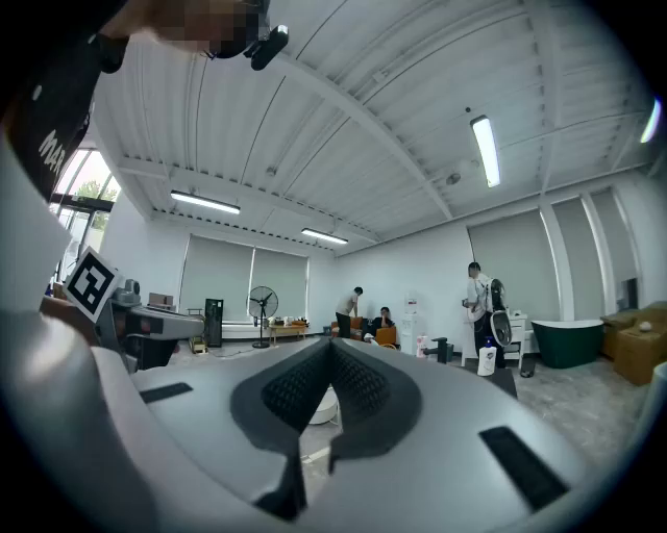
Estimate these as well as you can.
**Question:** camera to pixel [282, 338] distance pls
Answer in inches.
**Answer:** Close to 146.4in.

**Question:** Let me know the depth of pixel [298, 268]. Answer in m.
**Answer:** The depth is 4.681m.

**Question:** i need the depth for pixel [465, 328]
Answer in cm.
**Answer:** Depth: 196.3cm.

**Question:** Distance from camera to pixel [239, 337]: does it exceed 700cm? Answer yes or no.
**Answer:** no

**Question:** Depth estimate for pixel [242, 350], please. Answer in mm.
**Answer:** Depth: 2694mm.

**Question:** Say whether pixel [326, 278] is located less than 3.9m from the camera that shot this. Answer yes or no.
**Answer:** no

